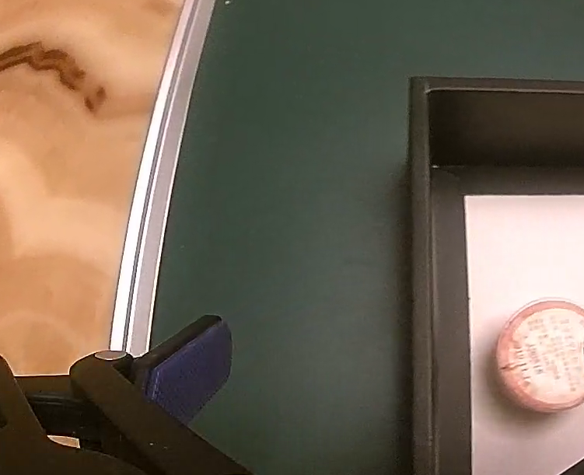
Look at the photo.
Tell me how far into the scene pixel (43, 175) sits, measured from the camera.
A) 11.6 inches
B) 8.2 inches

A

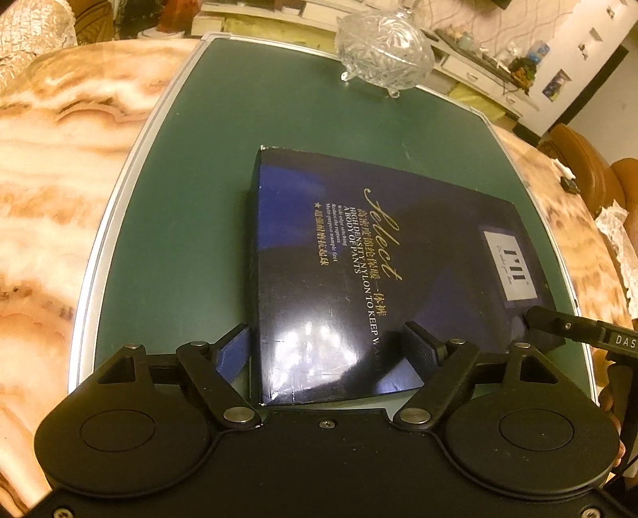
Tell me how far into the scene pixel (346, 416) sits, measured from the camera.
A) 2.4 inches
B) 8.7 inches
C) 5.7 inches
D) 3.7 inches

A

